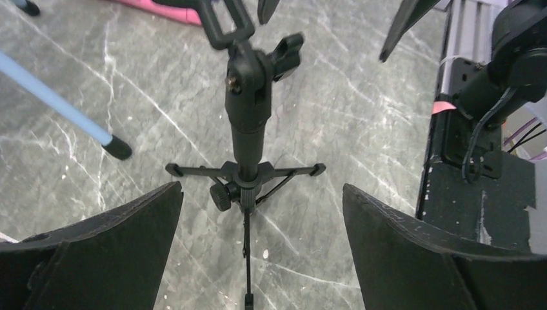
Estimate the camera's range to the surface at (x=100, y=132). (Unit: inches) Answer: Approximately 10.9 inches.
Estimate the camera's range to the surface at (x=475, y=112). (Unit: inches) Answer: Approximately 13.8 inches.
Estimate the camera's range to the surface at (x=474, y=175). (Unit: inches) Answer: Approximately 12.6 inches.
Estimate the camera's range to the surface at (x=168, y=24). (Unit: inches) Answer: Approximately 16.6 inches.
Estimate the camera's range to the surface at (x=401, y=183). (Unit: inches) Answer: Approximately 12.7 inches.
